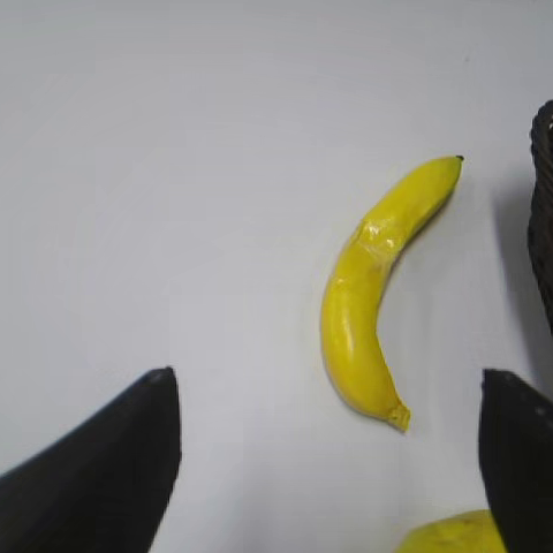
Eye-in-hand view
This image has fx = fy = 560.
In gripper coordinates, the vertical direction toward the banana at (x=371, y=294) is down.
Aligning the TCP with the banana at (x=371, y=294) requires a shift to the right.
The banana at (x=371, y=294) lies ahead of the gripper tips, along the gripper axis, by 21.5 cm.
